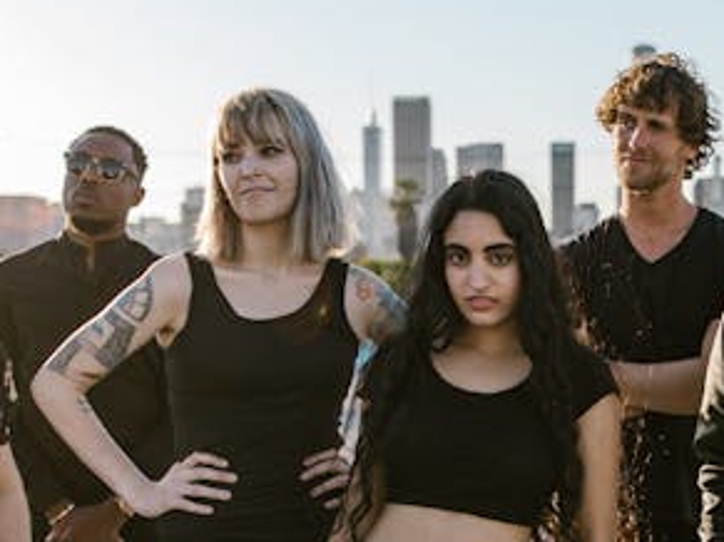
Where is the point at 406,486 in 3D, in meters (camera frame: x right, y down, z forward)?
(0.09, 0.46, 2.22)

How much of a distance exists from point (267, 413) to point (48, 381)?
0.55 metres

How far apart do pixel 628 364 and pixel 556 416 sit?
650 millimetres

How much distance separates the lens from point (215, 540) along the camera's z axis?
2.44 metres

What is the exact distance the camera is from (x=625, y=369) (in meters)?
2.70

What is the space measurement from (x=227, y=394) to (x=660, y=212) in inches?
50.4

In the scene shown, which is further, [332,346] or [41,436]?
[41,436]

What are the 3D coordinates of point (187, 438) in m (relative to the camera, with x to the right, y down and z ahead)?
(-0.40, 0.40, 2.54)

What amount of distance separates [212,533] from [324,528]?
25 centimetres

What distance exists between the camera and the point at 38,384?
264 cm

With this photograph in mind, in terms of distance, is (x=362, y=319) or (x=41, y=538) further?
(x=41, y=538)

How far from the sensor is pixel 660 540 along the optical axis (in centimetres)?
269

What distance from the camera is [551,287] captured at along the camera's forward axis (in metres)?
2.29

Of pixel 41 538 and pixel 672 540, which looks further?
pixel 41 538

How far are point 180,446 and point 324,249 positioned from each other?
581mm

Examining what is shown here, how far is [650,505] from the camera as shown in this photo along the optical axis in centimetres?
273

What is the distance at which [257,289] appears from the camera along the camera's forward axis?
257 centimetres

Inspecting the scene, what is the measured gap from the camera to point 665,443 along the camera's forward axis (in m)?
2.75

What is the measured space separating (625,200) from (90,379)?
1.48m

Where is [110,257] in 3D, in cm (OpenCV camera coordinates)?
(-75, -3, 342)

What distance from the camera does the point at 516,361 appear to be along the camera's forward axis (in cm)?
231
